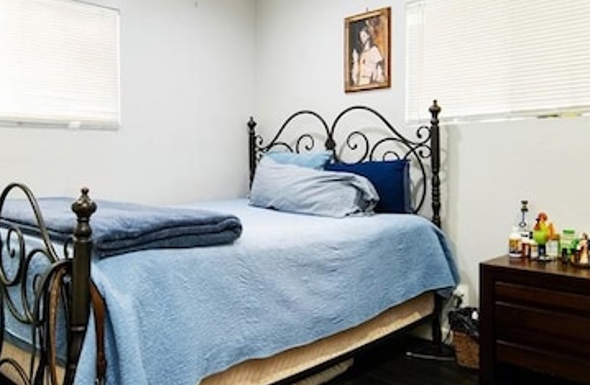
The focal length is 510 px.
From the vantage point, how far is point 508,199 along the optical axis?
113 inches

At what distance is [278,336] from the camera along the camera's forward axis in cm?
197

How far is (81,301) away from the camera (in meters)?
1.36

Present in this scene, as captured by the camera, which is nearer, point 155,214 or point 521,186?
point 155,214

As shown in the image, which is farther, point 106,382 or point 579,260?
point 579,260

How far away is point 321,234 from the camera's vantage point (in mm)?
2341

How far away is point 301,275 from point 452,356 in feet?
4.24

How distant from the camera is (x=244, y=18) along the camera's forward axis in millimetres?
4081

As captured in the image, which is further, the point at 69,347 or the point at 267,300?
the point at 267,300

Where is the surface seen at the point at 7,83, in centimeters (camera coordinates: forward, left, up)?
(276, 163, 62)

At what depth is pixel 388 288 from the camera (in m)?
2.56

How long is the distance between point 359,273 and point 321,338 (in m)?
0.36

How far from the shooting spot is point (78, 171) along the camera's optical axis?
3.06 meters

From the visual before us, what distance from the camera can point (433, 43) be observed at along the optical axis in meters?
3.16

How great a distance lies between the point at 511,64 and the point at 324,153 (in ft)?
4.12

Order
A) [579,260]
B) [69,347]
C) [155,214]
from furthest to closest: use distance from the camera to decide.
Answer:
[579,260] → [155,214] → [69,347]

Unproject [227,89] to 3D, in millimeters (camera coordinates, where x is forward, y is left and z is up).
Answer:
(3969, 538, 812)

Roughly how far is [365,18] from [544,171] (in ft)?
4.93

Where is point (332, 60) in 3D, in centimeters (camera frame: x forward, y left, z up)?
(366, -26, 95)

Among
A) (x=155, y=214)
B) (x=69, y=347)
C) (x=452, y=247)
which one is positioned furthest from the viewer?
(x=452, y=247)

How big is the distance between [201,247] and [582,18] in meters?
2.20

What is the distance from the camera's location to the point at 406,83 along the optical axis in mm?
3285

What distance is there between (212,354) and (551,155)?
2013mm
